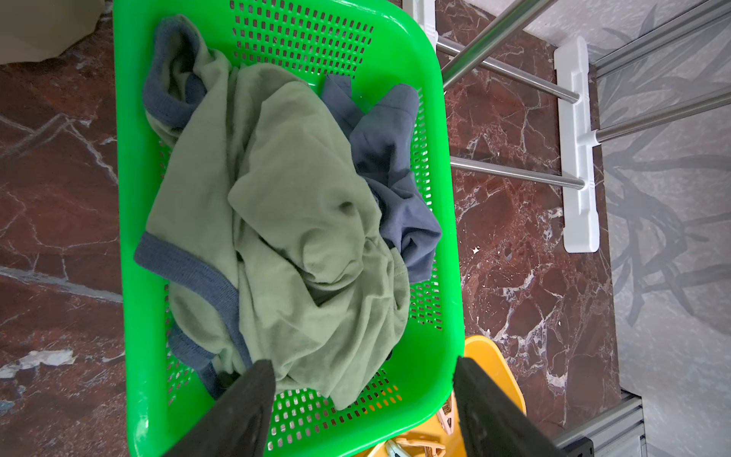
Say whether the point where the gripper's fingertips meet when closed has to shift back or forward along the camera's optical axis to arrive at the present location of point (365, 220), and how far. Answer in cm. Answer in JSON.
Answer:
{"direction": "forward", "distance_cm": 7.6}

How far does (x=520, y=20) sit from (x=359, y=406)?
349mm

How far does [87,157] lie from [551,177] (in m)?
0.600

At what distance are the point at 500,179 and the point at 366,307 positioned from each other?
36.7 centimetres

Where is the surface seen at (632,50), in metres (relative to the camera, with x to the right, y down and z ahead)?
(0.601, -0.371, 0.572)

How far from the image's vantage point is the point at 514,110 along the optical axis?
0.468 meters

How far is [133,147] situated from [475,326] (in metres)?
0.437

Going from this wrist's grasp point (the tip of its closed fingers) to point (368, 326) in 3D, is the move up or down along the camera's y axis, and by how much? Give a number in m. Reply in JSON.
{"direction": "down", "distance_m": 0.022}

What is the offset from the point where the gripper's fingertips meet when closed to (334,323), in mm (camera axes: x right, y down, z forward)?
(-22, 14, 88)

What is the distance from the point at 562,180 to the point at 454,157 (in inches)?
9.55

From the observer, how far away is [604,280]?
551 millimetres

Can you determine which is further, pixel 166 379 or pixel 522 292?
pixel 522 292

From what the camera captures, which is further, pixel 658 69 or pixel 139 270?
pixel 658 69

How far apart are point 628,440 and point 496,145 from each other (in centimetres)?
64.9

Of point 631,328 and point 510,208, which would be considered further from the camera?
point 631,328

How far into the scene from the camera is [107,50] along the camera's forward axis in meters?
0.237

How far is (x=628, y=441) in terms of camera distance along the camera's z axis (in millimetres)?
538

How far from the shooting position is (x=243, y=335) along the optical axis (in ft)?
0.576

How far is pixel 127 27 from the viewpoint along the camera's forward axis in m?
0.166

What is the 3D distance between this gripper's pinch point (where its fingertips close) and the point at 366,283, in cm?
9.7

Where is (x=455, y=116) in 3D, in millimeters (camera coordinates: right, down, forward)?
(145, -166, 408)

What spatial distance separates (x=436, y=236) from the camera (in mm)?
228

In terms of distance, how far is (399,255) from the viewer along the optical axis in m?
0.232

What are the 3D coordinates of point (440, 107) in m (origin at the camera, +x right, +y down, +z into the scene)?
(0.079, -0.116, 0.266)

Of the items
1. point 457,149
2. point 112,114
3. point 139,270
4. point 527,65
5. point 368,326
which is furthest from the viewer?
point 527,65

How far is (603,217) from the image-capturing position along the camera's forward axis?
0.567 m

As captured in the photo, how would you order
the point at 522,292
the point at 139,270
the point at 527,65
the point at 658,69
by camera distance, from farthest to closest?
the point at 658,69
the point at 527,65
the point at 522,292
the point at 139,270
